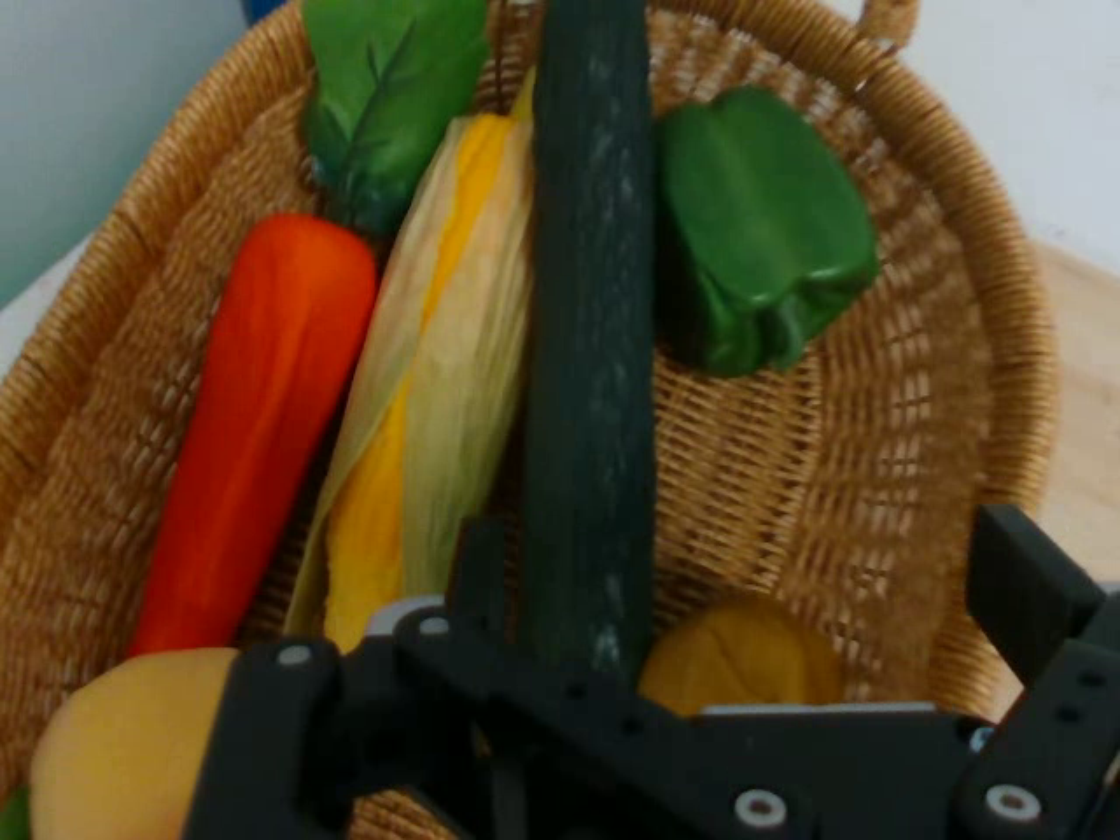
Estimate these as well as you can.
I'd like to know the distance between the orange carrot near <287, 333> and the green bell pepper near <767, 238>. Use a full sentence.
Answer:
The orange carrot near <287, 333> and the green bell pepper near <767, 238> are 5.7 inches apart.
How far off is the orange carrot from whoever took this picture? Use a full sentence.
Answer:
The camera is separated from the orange carrot by 12.4 inches.
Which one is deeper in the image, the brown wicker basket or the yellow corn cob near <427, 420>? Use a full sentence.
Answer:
Of the pair the yellow corn cob near <427, 420> and the brown wicker basket, the one farther out is the brown wicker basket.
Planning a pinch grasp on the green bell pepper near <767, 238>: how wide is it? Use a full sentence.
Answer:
The span of the green bell pepper near <767, 238> from edge to edge is 2.5 inches.
